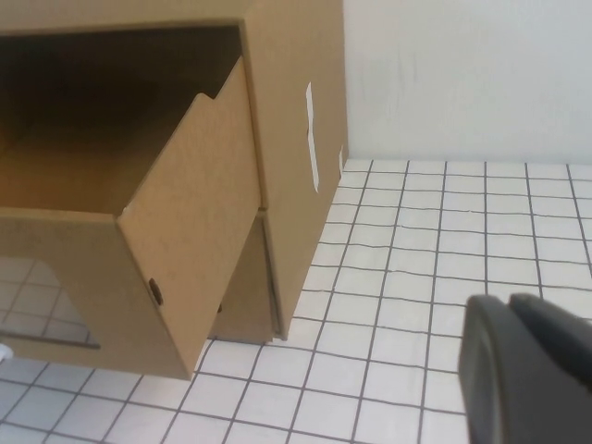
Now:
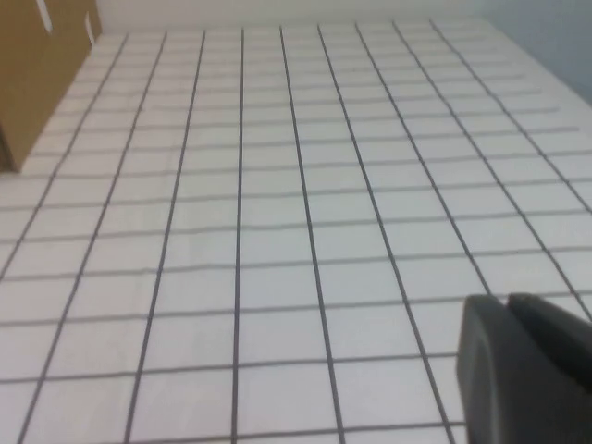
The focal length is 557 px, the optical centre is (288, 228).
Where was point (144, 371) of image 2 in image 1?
out of view
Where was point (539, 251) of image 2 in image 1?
out of view
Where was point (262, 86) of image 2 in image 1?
[508, 249]
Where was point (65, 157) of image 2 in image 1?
[323, 321]
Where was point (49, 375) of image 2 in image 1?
out of view
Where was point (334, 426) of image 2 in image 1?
out of view
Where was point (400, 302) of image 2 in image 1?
out of view
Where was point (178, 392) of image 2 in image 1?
out of view
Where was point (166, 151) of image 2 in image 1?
[413, 328]
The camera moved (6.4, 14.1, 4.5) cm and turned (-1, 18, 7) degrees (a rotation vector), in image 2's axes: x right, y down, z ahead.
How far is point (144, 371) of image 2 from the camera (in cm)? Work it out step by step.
Same point in image 1: out of view, so can't triangulate
Depth by eye ≈ 28.5 cm
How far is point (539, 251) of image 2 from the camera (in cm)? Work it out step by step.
Same point in image 1: out of view, so can't triangulate
Depth by eye ≈ 36.3 cm
